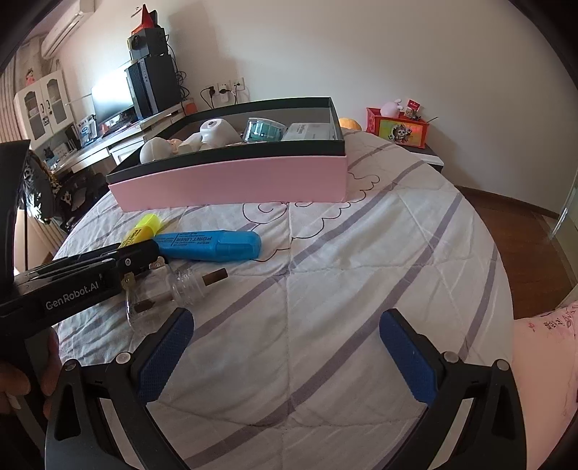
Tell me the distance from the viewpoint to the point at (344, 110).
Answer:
1.136 m.
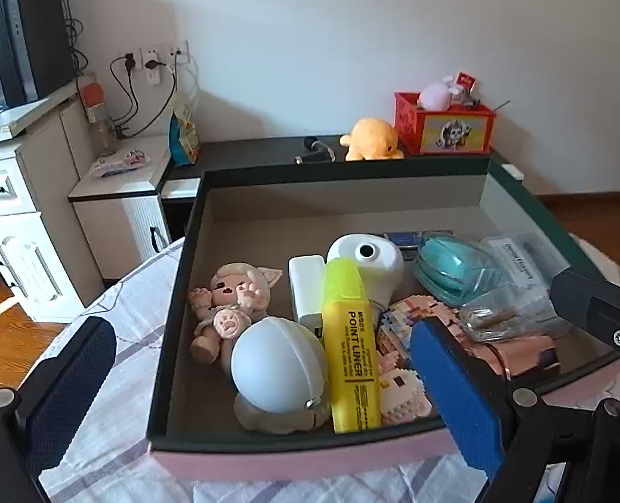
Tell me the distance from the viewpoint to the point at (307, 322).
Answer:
0.205 m.
